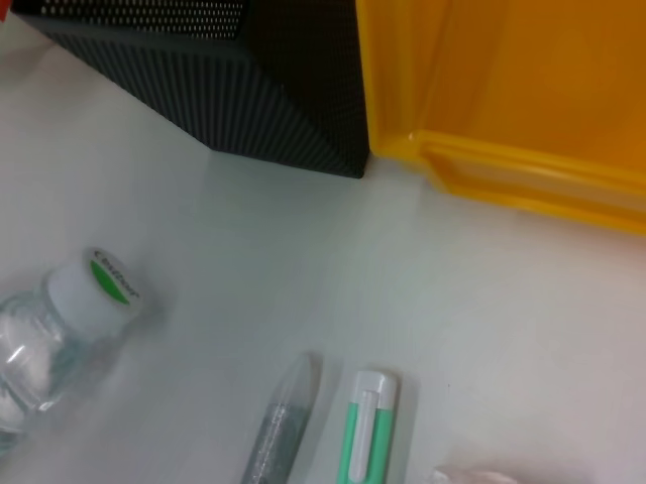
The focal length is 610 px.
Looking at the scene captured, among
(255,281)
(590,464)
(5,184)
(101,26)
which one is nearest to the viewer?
(101,26)

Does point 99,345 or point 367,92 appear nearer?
point 367,92

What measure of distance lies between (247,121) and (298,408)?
106 mm

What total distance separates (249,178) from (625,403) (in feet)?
0.530

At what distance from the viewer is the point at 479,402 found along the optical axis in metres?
0.211

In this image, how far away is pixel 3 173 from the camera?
0.301m

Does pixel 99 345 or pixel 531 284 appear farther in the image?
pixel 99 345

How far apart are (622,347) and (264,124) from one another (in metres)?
0.137

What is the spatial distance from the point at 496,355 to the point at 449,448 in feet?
0.117

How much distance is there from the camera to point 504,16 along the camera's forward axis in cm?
23.1

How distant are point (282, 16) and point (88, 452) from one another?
0.197 metres

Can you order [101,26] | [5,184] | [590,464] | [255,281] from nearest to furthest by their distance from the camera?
1. [101,26]
2. [590,464]
3. [255,281]
4. [5,184]

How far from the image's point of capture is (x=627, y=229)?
192 millimetres

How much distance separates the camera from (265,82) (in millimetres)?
161

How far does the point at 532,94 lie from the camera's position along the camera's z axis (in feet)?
0.737

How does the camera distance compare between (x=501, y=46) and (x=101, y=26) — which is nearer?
(x=101, y=26)

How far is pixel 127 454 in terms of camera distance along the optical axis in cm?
24.9

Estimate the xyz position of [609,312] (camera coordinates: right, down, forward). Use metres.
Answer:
(0.092, 0.023, 0.204)

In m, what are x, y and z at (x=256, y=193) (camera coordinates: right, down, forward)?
(-0.030, -0.021, 0.255)

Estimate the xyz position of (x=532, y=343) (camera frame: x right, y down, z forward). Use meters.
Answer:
(0.069, 0.034, 0.210)

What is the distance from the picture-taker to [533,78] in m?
0.226

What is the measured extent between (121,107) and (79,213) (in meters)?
0.053

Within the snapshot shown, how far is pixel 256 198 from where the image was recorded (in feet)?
0.834
